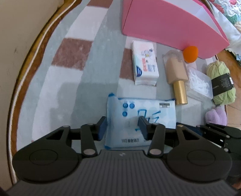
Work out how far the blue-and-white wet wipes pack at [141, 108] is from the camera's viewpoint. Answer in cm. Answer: 15.5
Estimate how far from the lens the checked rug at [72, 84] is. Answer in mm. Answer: 167
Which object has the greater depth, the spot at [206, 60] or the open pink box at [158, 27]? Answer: spot at [206, 60]
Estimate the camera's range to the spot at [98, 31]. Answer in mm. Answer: 208
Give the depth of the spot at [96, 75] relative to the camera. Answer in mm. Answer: 181
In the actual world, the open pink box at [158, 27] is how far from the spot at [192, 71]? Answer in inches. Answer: 4.5
